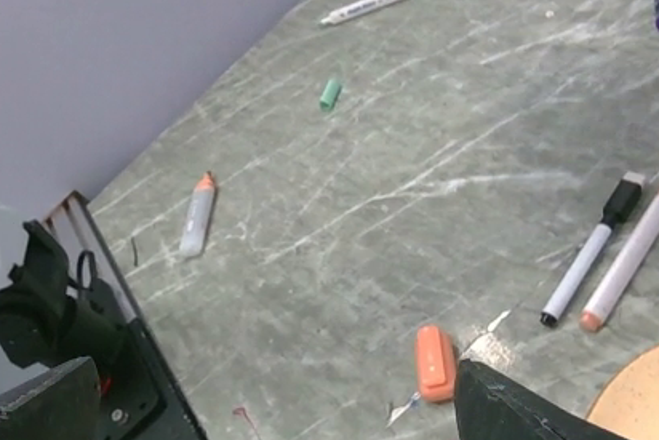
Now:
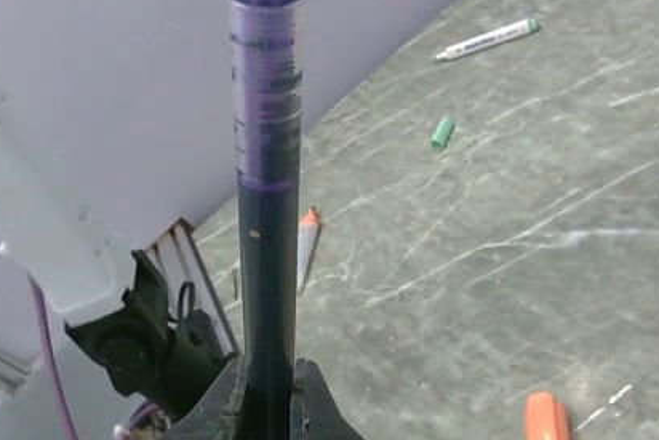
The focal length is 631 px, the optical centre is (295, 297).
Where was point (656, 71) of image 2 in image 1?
[519, 31]
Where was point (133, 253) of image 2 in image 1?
[25, 225]
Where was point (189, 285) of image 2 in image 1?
[88, 254]
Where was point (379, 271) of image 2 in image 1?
[276, 228]
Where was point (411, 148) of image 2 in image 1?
[302, 109]
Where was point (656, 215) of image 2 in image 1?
[522, 161]
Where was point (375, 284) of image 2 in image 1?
[272, 241]
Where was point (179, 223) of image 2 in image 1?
[73, 196]
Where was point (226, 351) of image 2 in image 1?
[129, 317]
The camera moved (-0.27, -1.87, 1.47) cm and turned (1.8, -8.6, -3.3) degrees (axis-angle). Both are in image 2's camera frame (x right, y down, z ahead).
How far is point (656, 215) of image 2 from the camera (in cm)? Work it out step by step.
In image 1: (522, 161)
Lens distortion: small
Corrected for the turn = (522, 161) rotated by (-1.8, 8.6, 3.3) degrees = (642, 190)
Shift in y = 190 - 215 = -25 px
Pixels from centre = 190 - 297 = -107 px
Depth = (focal length * move down - pixels from centre * move ahead) / shift = (631 * (-1.87) - (-107) * 1.47) / (-25) = (-1179.97 - (-157.29)) / (-25) = -1022.68 / (-25) = 40.9 cm
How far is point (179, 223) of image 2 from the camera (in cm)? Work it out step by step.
In image 1: (73, 196)
Lens distortion: small
Corrected for the turn = (73, 196) rotated by (-1.8, 8.6, 3.3) degrees = (181, 210)
Shift in y = 210 - 223 = -13 px
Pixels from centre = 210 - 297 = -87 px
Depth = (focal length * move down - pixels from centre * move ahead) / shift = (631 * (-1.87) - (-87) * 1.47) / (-13) = (-1179.97 - (-127.89)) / (-13) = -1052.08 / (-13) = 80.9 cm
